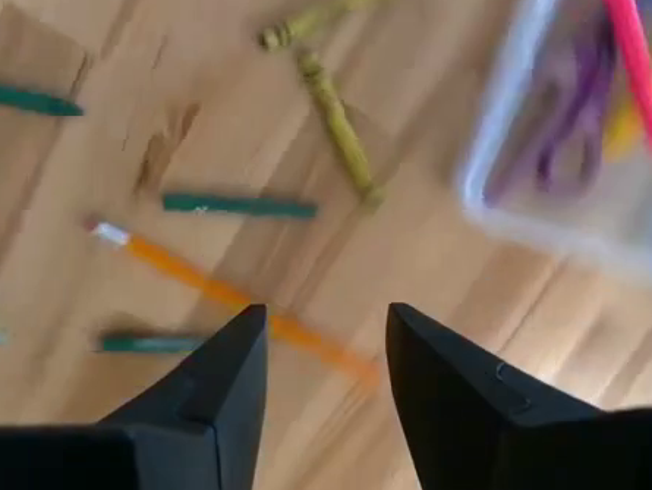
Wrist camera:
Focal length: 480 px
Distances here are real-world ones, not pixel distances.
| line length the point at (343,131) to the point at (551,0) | 124 mm |
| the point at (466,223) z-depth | 267 mm |
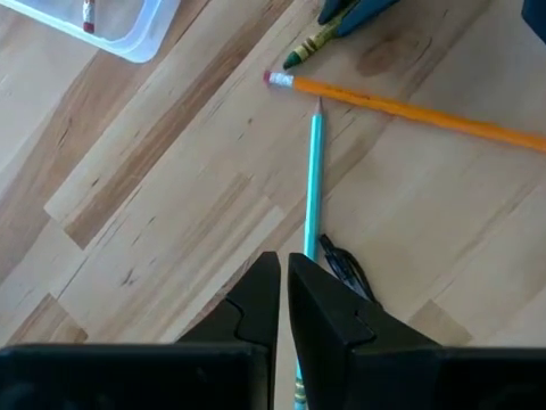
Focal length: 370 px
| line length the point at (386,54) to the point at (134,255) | 203 mm |
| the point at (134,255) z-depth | 241 mm |
